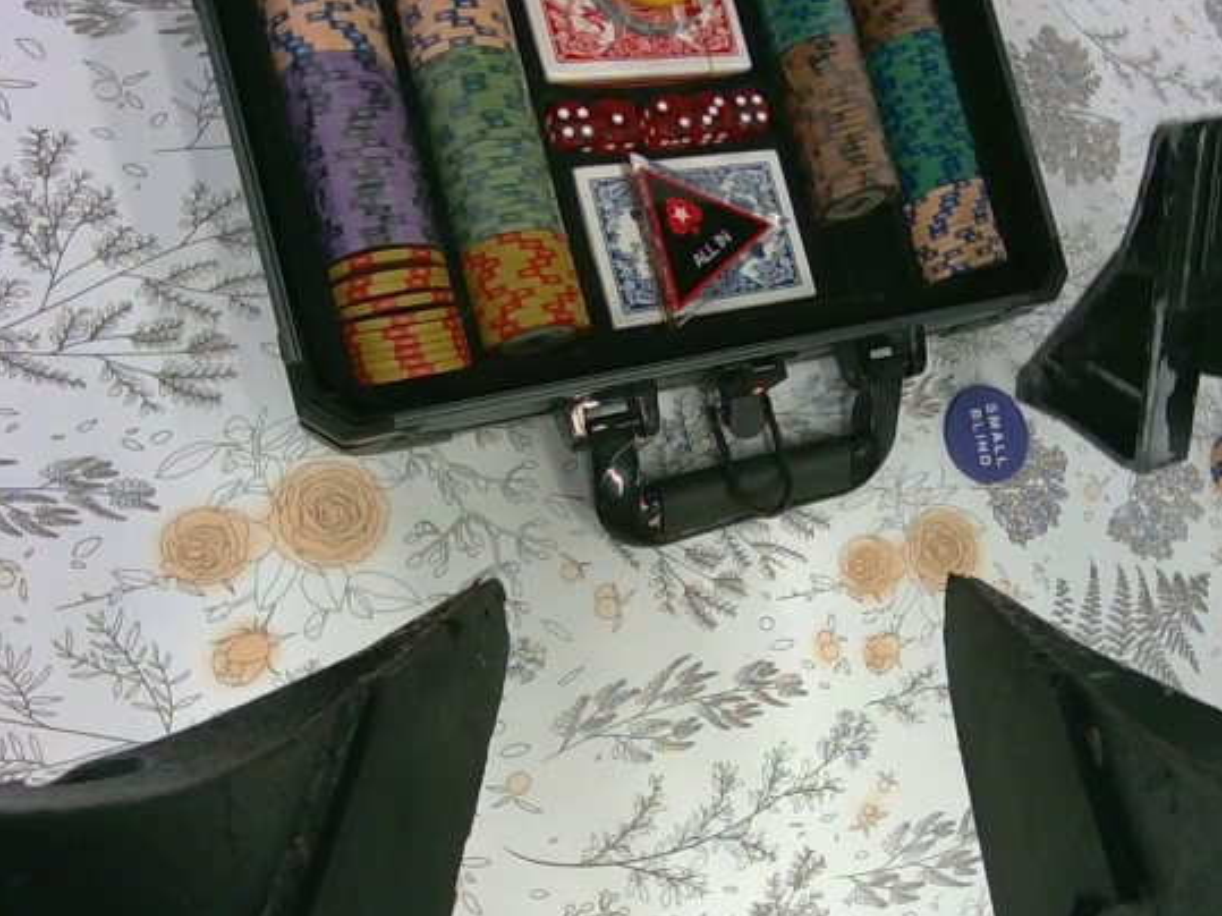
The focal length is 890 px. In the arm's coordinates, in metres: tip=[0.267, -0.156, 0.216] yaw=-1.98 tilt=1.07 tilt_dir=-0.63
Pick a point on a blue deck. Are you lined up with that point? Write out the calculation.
Blue deck: pixel (617, 259)
Spot straight below the gripper: (525, 625)
Gap right in the picture ≈ 0.025 m
Gap up in the picture ≈ 0.139 m
Picture right, in the arm's axes = (cos(yaw), sin(yaw)) = (cos(-1.98), sin(-1.98)) = (-0.398, -0.917)
Picture up, in the arm's axes = (-sin(yaw), cos(yaw)) = (0.917, -0.398)
Move = gap right × picture right + gap up × picture up = 0.025 × (-0.398, -0.917) + 0.139 × (0.917, -0.398) = (0.118, -0.078) m
Target = tip + move = (0.267, -0.156) + (0.118, -0.078) = (0.385, -0.234) m
Distance to move = √(0.118² + (-0.078)²) = 0.141 m
Lined up (within 0.02 m)? 0.141 ≥ 0.02, so no
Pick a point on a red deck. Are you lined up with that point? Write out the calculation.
Red deck: pixel (574, 21)
Spot straight below the gripper: (525, 625)
Gap right in the picture ≈ 0.004 m
Gap up in the picture ≈ 0.234 m
Picture right, in the arm's axes = (cos(yaw), sin(yaw)) = (cos(-1.98), sin(-1.98)) = (-0.398, -0.917)
Picture up, in the arm's axes = (-sin(yaw), cos(yaw)) = (0.917, -0.398)
Move = gap right × picture right + gap up × picture up = 0.004 × (-0.398, -0.917) + 0.234 × (0.917, -0.398) = (0.213, -0.097) m
Target = tip + move = (0.267, -0.156) + (0.213, -0.097) = (0.480, -0.253) m
Distance to move = √(0.213² + (-0.097)²) = 0.234 m
Lined up (within 0.02 m)? 0.234 ≥ 0.02, so no
